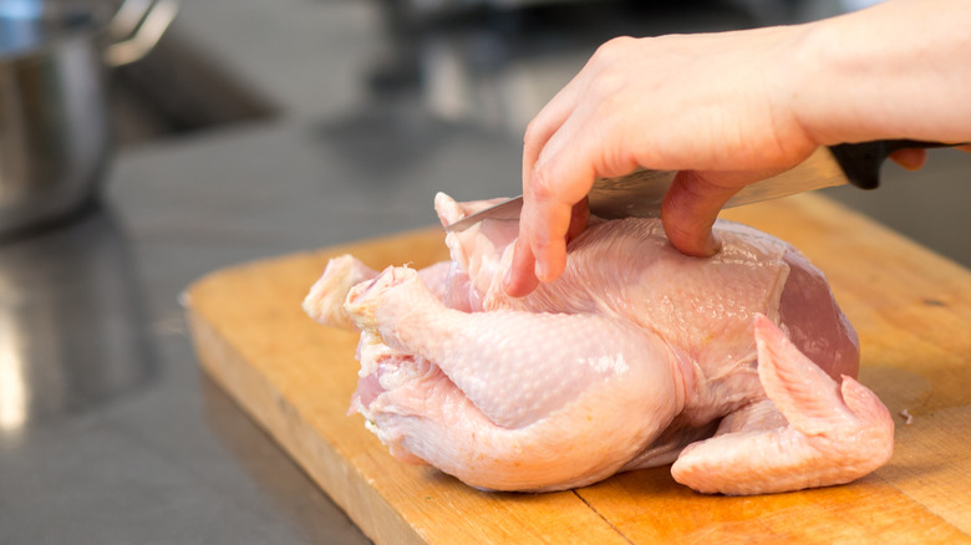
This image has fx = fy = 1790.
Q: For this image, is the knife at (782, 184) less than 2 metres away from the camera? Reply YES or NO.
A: YES
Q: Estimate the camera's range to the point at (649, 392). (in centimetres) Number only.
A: 85.2
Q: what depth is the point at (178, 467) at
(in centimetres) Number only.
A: 99.9
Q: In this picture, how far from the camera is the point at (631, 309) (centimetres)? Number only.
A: 88.8
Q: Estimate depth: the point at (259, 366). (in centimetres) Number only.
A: 103.5
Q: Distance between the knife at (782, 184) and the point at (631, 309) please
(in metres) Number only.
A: 0.097
